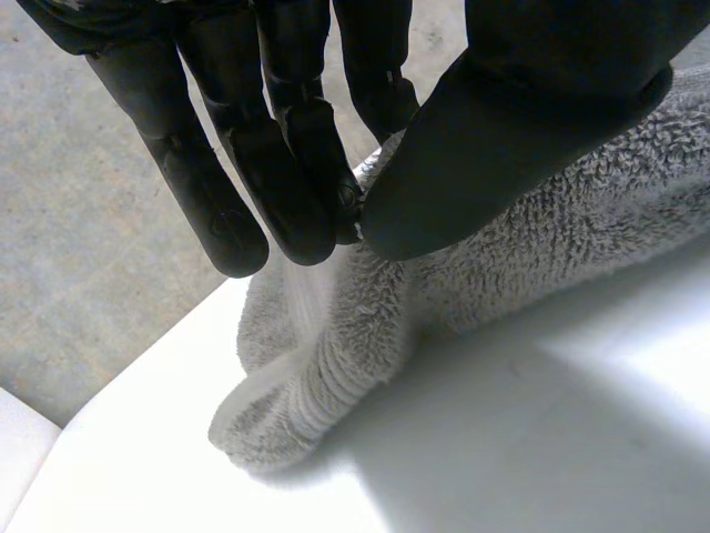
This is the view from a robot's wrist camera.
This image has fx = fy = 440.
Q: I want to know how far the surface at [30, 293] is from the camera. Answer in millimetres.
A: about 562 millimetres
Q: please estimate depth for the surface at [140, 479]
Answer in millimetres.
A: about 305 millimetres
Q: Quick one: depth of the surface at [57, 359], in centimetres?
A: about 58.7 centimetres
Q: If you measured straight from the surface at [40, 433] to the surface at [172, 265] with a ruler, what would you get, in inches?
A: about 10.5 inches
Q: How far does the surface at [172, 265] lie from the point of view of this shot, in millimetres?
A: about 611 millimetres
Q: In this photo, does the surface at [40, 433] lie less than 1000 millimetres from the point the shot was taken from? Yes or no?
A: yes
